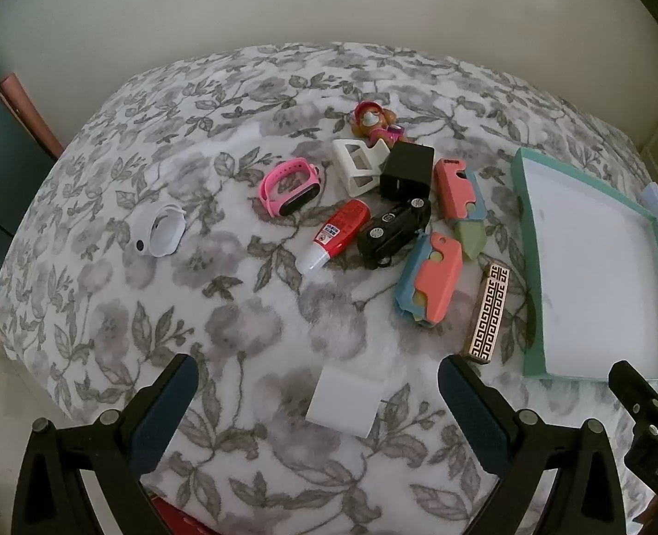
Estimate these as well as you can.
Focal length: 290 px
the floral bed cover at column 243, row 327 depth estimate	21.2 centimetres
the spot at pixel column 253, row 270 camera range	23.2 centimetres
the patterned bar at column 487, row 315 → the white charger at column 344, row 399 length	12.1 centimetres
